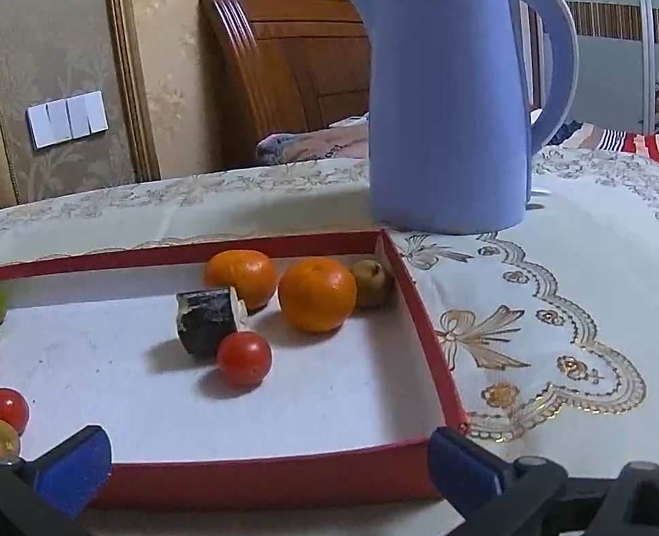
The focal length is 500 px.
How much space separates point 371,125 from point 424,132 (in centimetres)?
6.7

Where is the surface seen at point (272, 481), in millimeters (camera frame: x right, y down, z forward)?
(-18, 72, 162)

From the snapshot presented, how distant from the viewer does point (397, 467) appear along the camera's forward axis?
0.539ft

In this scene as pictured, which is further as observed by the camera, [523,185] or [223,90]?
[223,90]

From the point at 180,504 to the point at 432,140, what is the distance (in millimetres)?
339

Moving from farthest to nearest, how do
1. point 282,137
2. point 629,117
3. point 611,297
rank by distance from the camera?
point 629,117
point 282,137
point 611,297

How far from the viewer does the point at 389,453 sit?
0.160m

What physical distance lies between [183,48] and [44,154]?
46.6cm

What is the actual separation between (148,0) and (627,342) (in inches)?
48.35

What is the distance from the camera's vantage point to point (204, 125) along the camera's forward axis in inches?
50.17

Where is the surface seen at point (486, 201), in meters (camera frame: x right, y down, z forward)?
(0.135, -0.057, 0.420)

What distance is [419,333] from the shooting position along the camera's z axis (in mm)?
242

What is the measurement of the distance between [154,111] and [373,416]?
112.7cm

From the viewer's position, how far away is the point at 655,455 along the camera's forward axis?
17.7cm

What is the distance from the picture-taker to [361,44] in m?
1.571

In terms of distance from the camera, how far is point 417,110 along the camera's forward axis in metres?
0.408

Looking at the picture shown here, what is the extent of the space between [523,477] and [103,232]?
49.0cm

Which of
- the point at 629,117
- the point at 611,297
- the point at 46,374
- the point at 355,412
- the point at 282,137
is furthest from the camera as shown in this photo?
the point at 629,117

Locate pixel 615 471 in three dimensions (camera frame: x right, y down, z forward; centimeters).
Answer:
(12.0, 7.9, 17.3)

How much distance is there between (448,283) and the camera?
33.7cm

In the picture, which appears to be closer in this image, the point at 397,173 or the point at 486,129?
the point at 486,129

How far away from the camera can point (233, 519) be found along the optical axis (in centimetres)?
16.8

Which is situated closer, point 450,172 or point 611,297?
point 611,297
